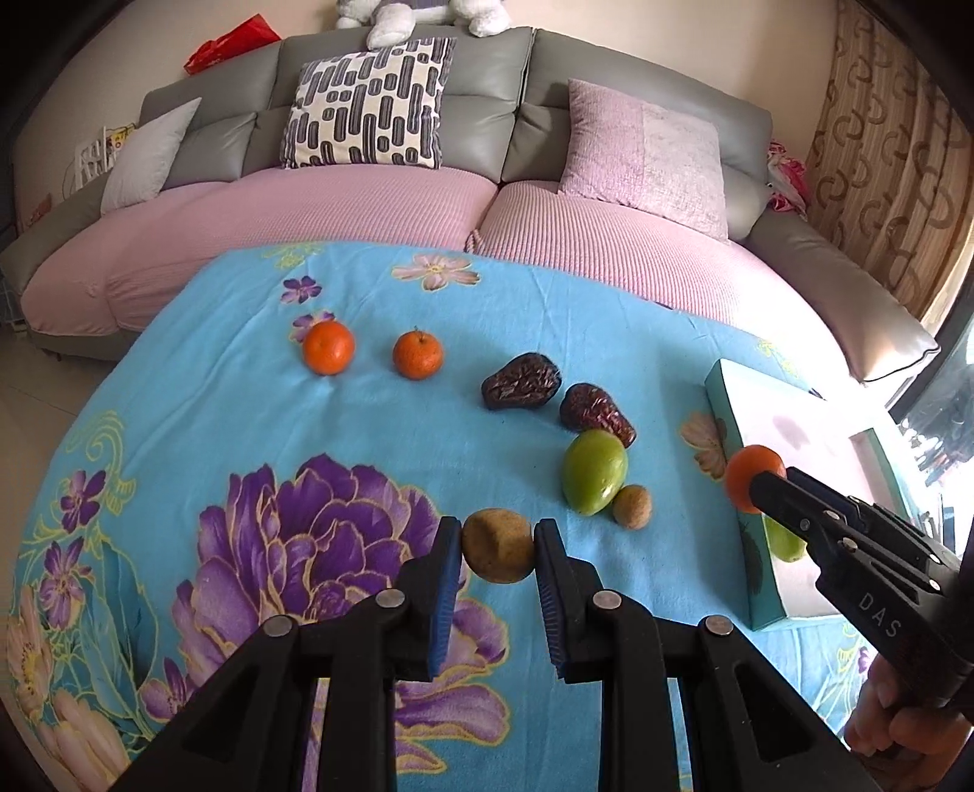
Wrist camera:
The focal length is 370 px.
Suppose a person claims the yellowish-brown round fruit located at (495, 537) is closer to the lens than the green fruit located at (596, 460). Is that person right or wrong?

Right

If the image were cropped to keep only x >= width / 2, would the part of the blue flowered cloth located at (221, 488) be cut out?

Yes

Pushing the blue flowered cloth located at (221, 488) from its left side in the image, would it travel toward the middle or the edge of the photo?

The middle

